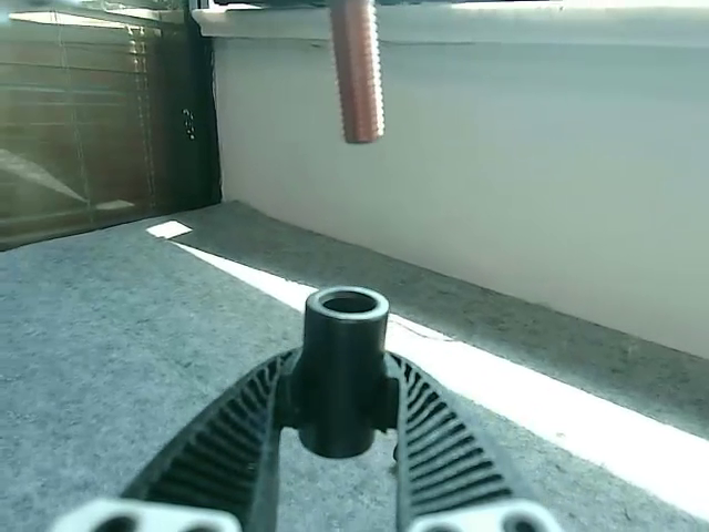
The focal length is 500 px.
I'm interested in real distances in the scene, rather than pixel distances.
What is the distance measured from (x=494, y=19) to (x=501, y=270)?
0.24 meters

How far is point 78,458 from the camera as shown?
0.30 meters

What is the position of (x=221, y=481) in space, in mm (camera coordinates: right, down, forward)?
(-24, 35, 82)

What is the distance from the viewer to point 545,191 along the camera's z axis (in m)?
0.48

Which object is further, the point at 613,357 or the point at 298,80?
the point at 298,80

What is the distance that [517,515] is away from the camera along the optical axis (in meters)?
0.07

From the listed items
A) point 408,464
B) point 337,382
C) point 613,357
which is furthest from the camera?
point 613,357

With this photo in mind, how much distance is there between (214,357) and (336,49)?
34.2 centimetres

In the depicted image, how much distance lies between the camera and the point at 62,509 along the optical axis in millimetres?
265

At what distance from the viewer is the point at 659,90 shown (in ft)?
1.29

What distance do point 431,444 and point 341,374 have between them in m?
0.03

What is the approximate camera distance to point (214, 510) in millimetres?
77

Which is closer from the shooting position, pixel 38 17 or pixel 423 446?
pixel 423 446

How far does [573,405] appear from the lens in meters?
0.36

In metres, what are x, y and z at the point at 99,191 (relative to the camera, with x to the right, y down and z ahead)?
(-0.376, -0.106, 0.702)

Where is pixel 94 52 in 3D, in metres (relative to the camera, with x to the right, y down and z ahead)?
(-0.352, -0.276, 0.646)

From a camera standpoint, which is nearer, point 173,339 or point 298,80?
point 173,339

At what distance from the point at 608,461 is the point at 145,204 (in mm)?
686

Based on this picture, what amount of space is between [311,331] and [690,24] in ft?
1.24

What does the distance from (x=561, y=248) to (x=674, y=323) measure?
11.4cm

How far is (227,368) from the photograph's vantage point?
0.39 metres

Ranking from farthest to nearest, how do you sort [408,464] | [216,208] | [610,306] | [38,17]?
[216,208]
[38,17]
[610,306]
[408,464]

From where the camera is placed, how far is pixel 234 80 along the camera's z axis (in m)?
0.72
